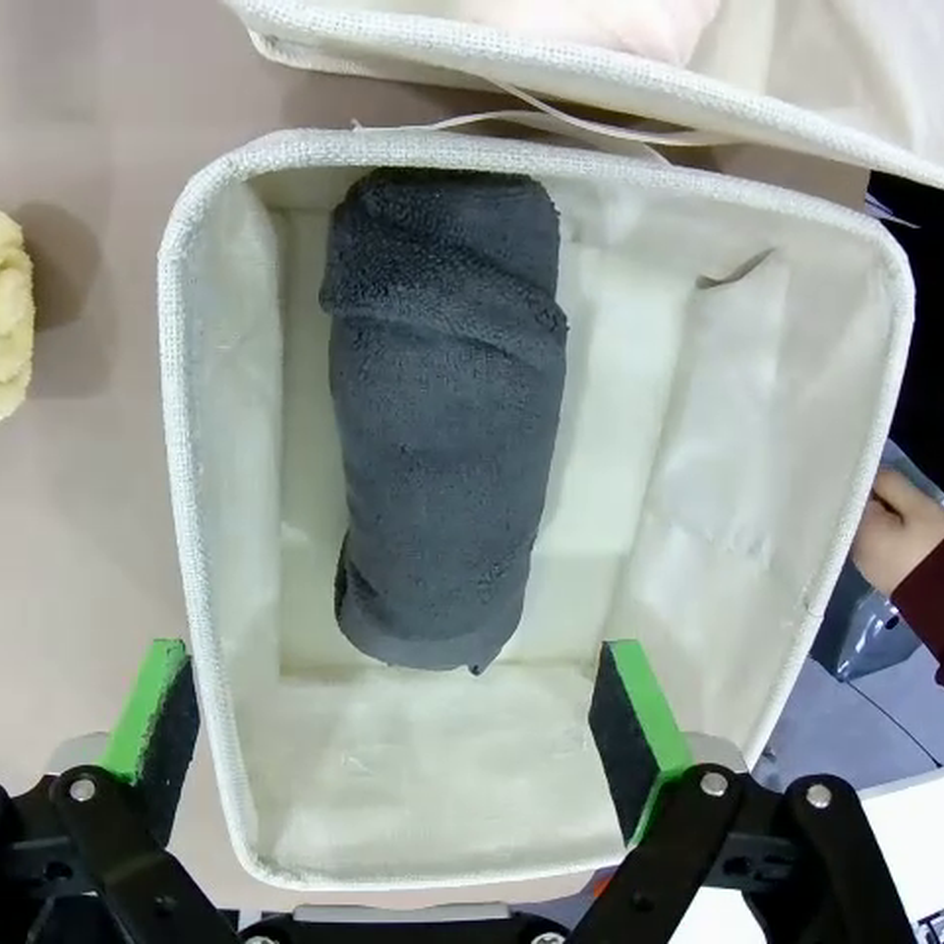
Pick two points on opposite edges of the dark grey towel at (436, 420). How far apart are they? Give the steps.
Physical size ~ 7.7 cm
Edge pixels: (336, 416), (558, 425)
Size in pixels = sqrt((558 - 336)**2 + (425 - 416)**2) = 222 px
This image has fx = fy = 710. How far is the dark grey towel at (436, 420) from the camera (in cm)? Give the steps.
Depth = focal length * physical size / size in pixels = 710 * 7.7 / 222 = 24.6 cm
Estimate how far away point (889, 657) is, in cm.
121.3
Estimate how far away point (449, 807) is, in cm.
31.0
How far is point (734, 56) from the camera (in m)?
0.23
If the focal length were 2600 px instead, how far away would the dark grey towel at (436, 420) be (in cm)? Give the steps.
Depth = focal length * physical size / size in pixels = 2600 * 7.7 / 222 = 90.2 cm
